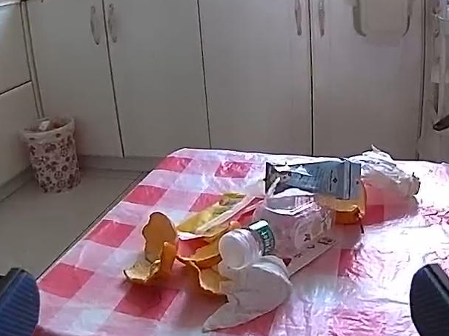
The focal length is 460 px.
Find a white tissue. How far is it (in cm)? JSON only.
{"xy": [255, 289], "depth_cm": 44.6}
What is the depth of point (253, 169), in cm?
75.3
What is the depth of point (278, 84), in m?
1.48
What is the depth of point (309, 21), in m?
1.37
